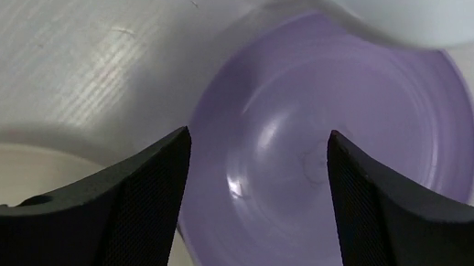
sideways alignment to the lavender plate located at (296, 175) = 2.1 centimetres right
forward reach from fingertips to the lavender plate located at (296, 175) = 2.5 centimetres
